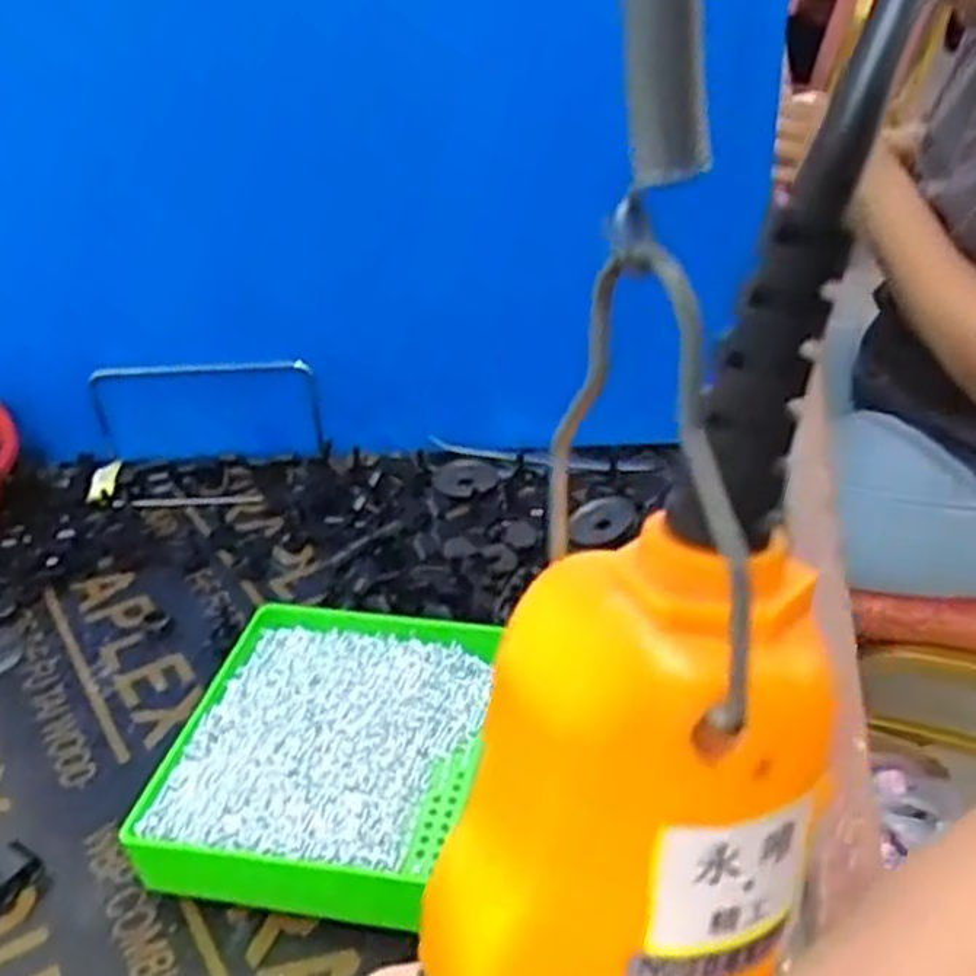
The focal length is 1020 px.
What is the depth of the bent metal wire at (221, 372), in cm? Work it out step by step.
Opposite edges: (93, 406), (321, 407)
Physical size ≈ 15.2 cm
Size in pixels = sqrt((321 - 93)^2 + (407 - 406)^2) = 228 px
Distance = focal length * physical size / size in pixels = 1020 * 15.2 / 228 = 68.0 cm
